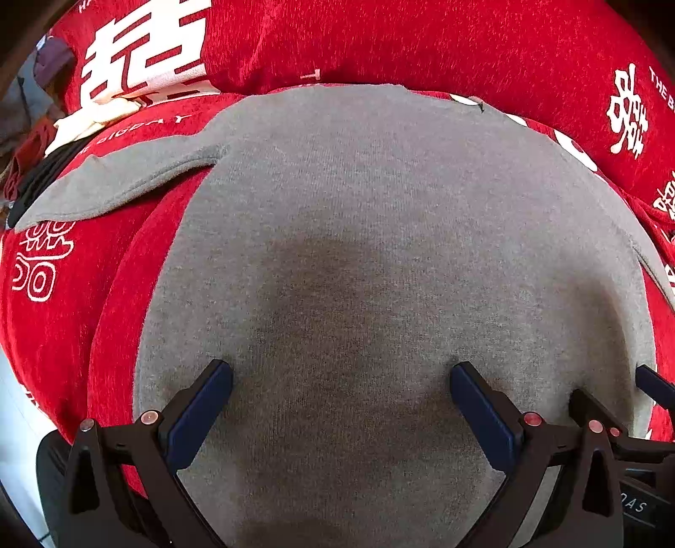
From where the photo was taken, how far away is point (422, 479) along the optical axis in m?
0.085

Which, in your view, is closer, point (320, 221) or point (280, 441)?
point (280, 441)

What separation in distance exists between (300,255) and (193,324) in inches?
2.49

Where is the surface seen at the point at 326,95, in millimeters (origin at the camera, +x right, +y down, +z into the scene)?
(-14, -214, 228)

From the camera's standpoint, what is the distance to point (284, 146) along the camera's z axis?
6.61 inches

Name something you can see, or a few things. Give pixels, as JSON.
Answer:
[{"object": "red cover", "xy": [422, 42]}]

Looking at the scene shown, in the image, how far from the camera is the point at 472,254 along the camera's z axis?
128 mm

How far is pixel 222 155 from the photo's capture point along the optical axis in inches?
6.51

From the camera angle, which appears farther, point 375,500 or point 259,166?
point 259,166

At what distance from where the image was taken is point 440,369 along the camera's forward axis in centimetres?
10.4

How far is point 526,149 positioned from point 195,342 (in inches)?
13.52

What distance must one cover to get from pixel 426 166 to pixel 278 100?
0.188 metres

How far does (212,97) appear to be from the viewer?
306mm

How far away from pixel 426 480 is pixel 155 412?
0.363 ft

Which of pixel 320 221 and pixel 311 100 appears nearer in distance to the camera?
pixel 320 221

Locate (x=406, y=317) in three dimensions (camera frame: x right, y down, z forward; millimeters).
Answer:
(30, 13, 113)

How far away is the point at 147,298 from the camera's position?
13.2 cm

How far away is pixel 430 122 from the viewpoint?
0.204 m
